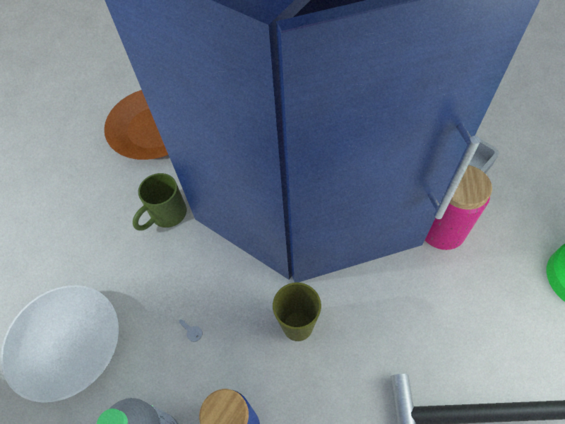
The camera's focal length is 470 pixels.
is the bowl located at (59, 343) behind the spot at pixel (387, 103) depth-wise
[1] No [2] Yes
[2]

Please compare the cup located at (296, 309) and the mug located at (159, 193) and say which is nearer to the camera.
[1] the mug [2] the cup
[2]

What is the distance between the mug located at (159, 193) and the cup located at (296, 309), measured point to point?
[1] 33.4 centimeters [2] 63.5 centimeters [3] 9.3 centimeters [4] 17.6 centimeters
[1]

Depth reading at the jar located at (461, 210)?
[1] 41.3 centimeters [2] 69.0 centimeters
[2]

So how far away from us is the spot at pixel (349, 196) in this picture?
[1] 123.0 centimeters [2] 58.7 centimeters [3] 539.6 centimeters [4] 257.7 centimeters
[2]

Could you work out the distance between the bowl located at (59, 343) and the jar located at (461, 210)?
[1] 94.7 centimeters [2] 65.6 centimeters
[2]

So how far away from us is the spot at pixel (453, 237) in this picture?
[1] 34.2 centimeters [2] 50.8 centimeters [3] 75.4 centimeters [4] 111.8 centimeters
[3]

